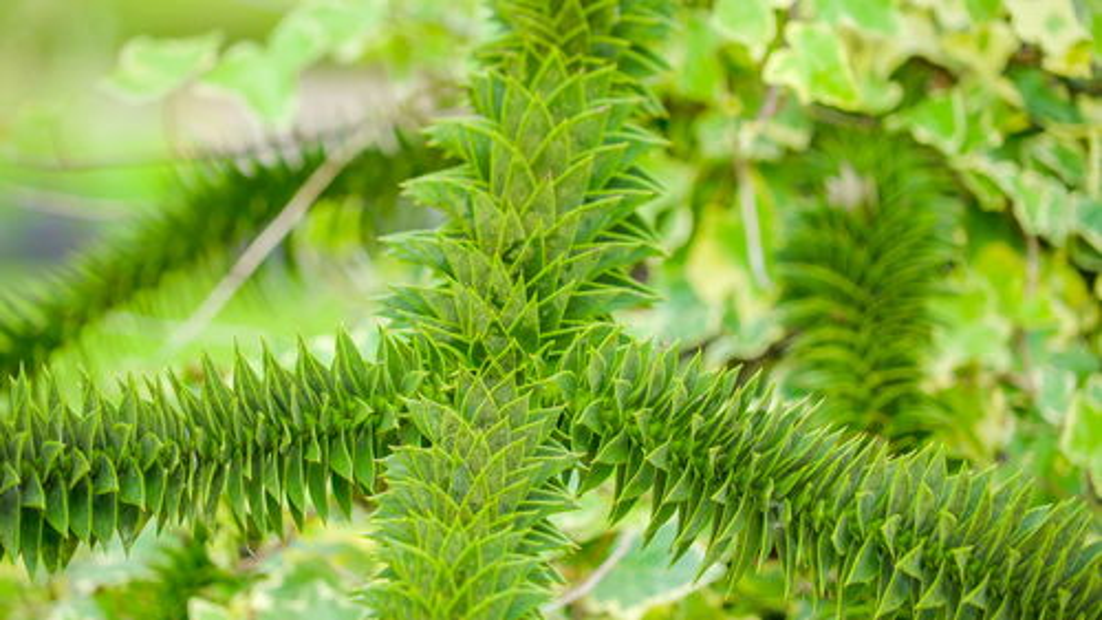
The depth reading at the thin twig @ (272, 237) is 89.7 centimetres.
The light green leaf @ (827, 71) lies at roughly 83.6 centimetres from the camera.
